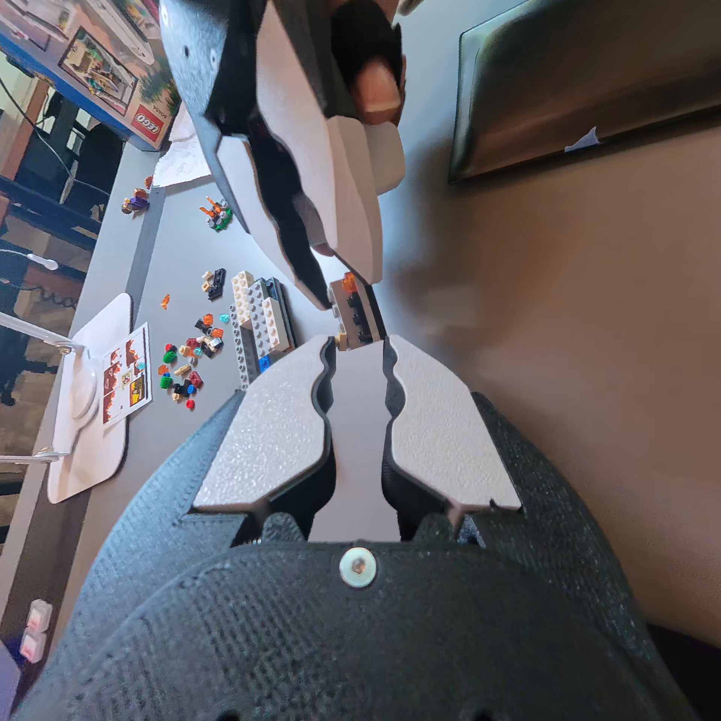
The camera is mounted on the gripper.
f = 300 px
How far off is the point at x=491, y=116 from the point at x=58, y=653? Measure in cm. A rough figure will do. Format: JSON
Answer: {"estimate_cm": 25}
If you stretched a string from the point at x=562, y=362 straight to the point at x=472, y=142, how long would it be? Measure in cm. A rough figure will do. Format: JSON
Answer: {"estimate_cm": 13}
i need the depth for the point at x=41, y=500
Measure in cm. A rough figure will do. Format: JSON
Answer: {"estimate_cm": 38}
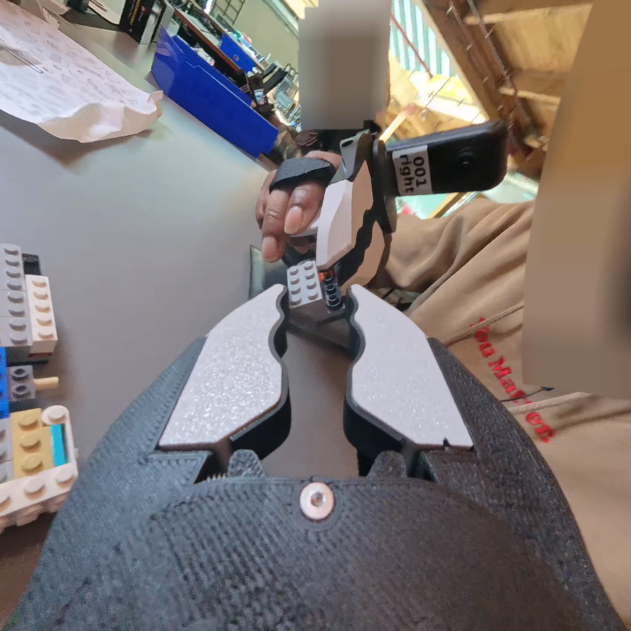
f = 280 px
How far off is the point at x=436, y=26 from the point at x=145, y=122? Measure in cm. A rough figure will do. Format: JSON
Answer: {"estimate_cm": 574}
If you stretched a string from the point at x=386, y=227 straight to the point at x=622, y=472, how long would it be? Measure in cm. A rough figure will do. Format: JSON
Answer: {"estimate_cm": 23}
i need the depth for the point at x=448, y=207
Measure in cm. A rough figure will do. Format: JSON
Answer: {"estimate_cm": 432}
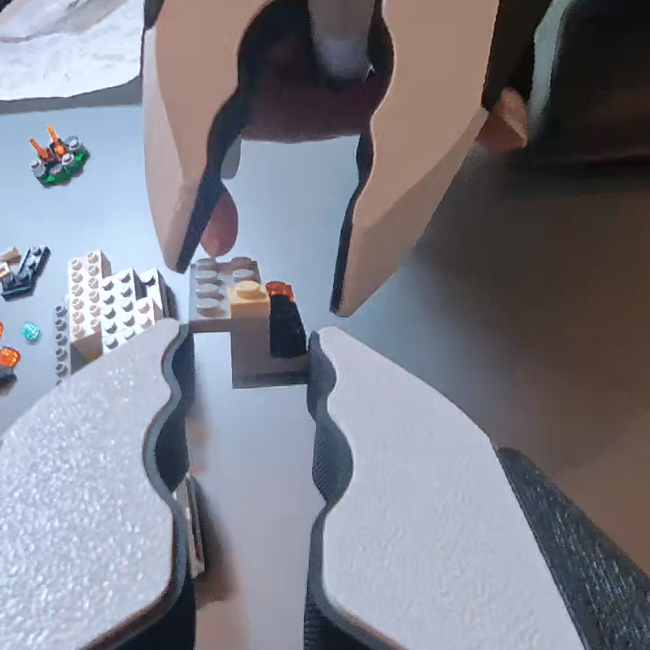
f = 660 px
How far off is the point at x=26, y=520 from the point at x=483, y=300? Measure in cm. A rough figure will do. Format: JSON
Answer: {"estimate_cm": 18}
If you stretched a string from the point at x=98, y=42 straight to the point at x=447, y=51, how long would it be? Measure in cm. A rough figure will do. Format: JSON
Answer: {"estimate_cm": 33}
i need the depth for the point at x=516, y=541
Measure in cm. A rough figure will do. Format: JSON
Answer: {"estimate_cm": 8}
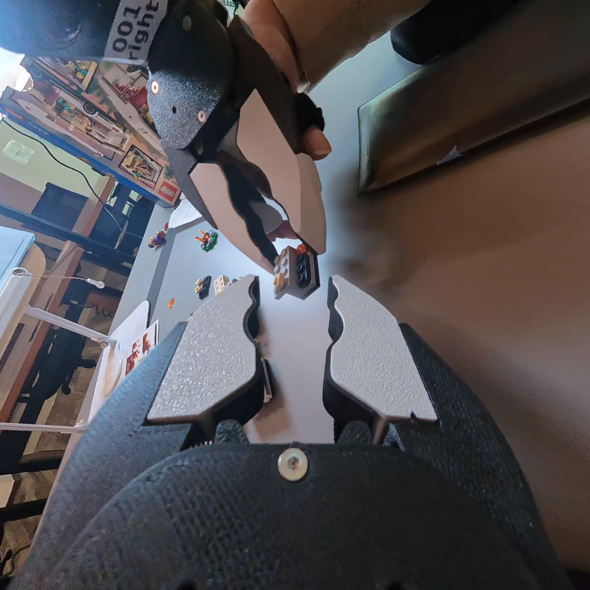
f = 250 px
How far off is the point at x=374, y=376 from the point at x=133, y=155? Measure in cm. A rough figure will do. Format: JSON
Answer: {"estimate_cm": 60}
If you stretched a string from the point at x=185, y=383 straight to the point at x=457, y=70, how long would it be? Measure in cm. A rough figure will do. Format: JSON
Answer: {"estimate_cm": 26}
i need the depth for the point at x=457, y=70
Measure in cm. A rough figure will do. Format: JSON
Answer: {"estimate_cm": 18}
